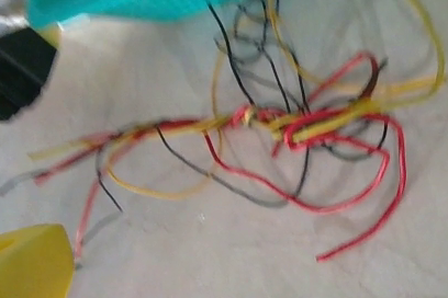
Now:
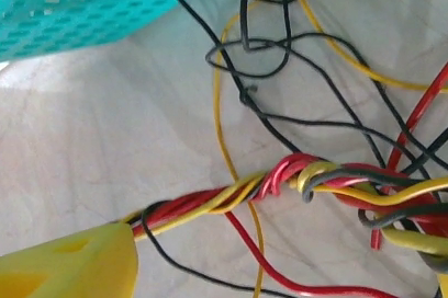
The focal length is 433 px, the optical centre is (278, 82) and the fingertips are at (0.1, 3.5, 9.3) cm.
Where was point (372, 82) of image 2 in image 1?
[297, 75]
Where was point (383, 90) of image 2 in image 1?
[301, 80]
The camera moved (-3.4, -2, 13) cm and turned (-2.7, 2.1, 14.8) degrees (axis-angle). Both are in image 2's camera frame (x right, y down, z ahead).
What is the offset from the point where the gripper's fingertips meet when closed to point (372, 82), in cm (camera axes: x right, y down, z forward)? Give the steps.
In image 1: (297, 75)
Lens distortion: small
Without the rotation = (297, 75) rotated by (2.7, -2.1, -14.8) degrees = (276, 52)
Disparity in x = 276 − 372 = -96 px
Pixels from centre = 276 − 278 = -2 px
Depth = (focal length × move right − pixels from centre × move ahead) / disparity = (433 × (-3.4) − (-2) × 13) / (-96) = (-1472.2 − (-26)) / (-96) = -1446.2 / (-96) = 15.1 cm
Right of the camera = (x − centre x) × depth / focal length = (372 − 278) × 15.1 / 433 = 3.3 cm
Down from the camera = (y − centre y) × depth / focal length = (82 − 82) × 15.1 / 433 = 0.0 cm
From the fingertips = (right, down, depth) − fingertips = (3.3, 0.0, 15.1) − (0.1, 3.5, 9.3) = (3.2, -3.5, 5.8) cm
Is that point where the fingertips would close? no
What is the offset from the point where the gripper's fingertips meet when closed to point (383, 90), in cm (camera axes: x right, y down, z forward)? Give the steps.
In image 1: (301, 80)
Lens distortion: small
Without the rotation = (301, 80) rotated by (2.7, -2.1, -14.8) degrees = (281, 56)
Disparity in x = 281 − 383 = -102 px
Pixels from centre = 281 − 278 = 3 px
Depth = (focal length × move right − pixels from centre × move ahead) / disparity = (433 × (-3.4) − 3 × 13) / (-102) = (-1472.2 − 39) / (-102) = -1511.2 / (-102) = 14.8 cm
Right of the camera = (x − centre x) × depth / focal length = (383 − 278) × 14.8 / 433 = 3.6 cm
Down from the camera = (y − centre y) × depth / focal length = (90 − 82) × 14.8 / 433 = 0.3 cm
From the fingertips = (right, down, depth) − fingertips = (3.6, 0.3, 14.8) − (0.1, 3.5, 9.3) = (3.5, -3.2, 5.5) cm
Is that point where the fingertips would close? no
